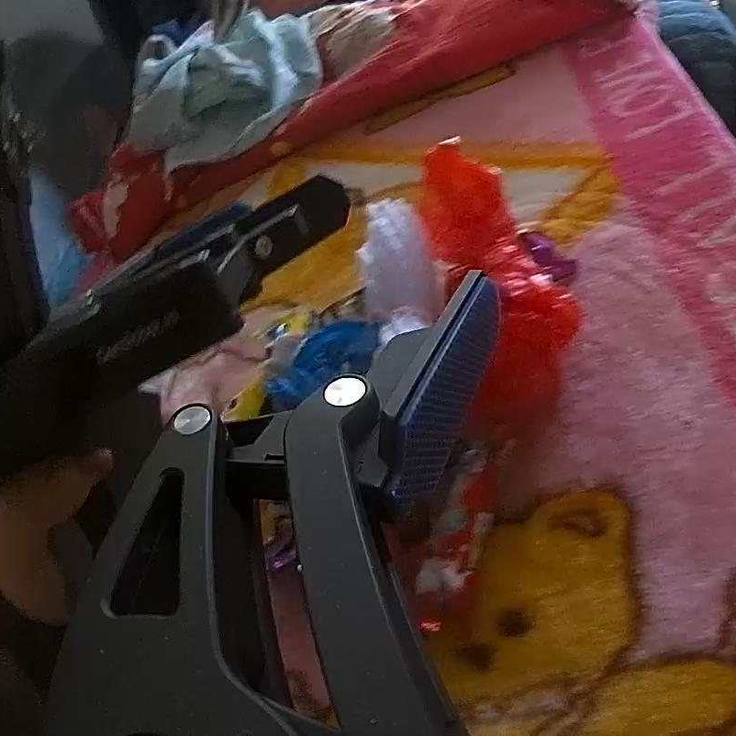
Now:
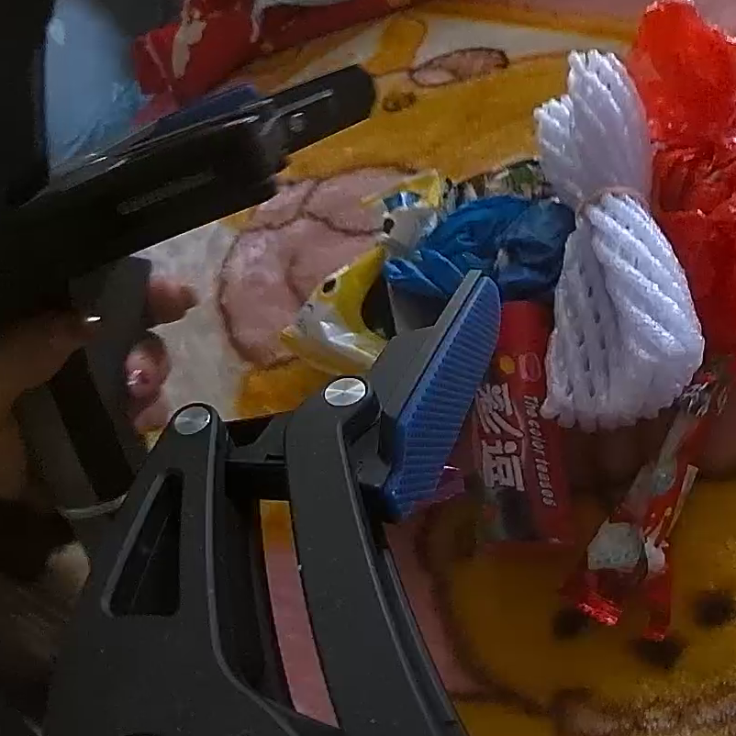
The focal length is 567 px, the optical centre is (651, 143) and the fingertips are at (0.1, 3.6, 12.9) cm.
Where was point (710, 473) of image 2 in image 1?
[504, 517]
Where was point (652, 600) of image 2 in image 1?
[461, 616]
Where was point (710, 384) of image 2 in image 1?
[480, 449]
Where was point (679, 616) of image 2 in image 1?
[488, 629]
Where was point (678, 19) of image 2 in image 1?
[449, 160]
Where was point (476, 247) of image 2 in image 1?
[329, 362]
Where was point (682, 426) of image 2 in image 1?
[461, 484]
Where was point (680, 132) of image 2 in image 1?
[459, 253]
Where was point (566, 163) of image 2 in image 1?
[375, 292]
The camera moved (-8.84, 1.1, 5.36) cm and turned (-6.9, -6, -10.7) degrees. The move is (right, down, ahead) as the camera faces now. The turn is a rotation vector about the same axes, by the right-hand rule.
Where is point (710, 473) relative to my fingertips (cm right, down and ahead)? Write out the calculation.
Same point in image 1: (504, 517)
Lens distortion: too large to triangulate
Depth by eye ≈ 16.9 cm
Right of the camera ≈ 2.0 cm
Down from the camera ≈ 11.3 cm
From the fingertips = (right, down, depth) - fingertips = (2.0, 11.3, 16.9) - (0.1, 3.6, 12.9) = (1.9, 7.7, 4.0) cm
Would closing now pinch that exact spot? no
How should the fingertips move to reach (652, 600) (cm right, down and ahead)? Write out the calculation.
Same point in image 1: (461, 616)
Lens distortion: too large to triangulate
Depth by eye ≈ 12.9 cm
Right of the camera ≈ 0.0 cm
Down from the camera ≈ 13.7 cm
From the fingertips = (right, down, depth) - fingertips = (0.0, 13.7, 12.9) - (0.1, 3.6, 12.9) = (-0.1, 10.1, 0.0) cm
Would closing now pinch that exact spot? no
